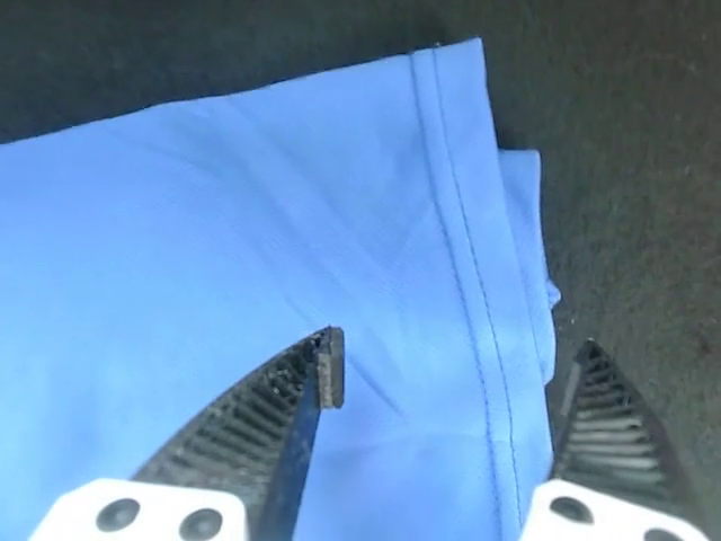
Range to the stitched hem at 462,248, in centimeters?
Its depth is about 14.8 centimeters.
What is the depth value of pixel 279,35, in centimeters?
I'd say 16.4 centimeters.
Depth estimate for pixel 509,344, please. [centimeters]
About 14.8 centimeters.
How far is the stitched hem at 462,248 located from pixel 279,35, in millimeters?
I'd say 89 millimeters.
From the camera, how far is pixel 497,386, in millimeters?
Approximately 149 millimeters.
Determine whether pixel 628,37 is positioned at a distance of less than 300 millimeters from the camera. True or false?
True
